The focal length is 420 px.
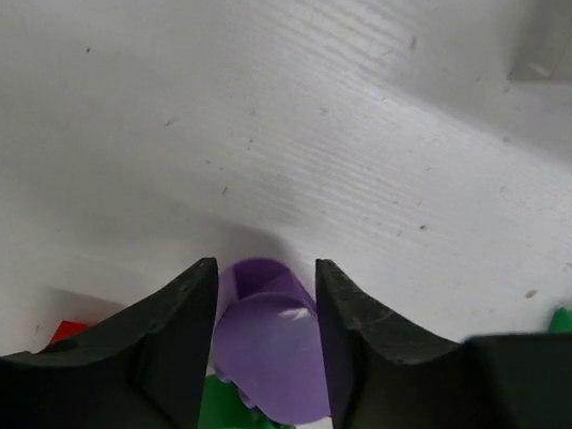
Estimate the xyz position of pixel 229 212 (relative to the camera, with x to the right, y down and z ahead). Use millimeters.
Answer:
(-22, -1, 161)

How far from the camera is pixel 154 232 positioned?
0.16m

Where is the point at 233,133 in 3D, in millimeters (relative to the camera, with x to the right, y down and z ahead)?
(-19, -29, 152)

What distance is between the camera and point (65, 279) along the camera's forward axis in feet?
0.52

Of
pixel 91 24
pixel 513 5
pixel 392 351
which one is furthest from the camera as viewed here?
pixel 513 5

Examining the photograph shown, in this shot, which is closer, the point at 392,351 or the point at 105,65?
the point at 392,351

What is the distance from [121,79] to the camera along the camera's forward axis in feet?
0.46

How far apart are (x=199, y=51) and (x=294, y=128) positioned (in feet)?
0.14

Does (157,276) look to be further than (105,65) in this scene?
Yes

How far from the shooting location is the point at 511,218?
0.602 ft

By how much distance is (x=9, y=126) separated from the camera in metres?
0.14

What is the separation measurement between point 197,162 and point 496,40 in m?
0.12

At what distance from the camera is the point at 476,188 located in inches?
6.92

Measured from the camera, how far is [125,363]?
0.06 m

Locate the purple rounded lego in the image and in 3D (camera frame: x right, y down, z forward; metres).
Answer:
[268,347], at (-0.006, 0.046, 0.145)

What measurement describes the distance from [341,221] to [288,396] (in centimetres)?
7.0

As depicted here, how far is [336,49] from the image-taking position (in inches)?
5.85

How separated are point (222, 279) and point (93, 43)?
0.09 m
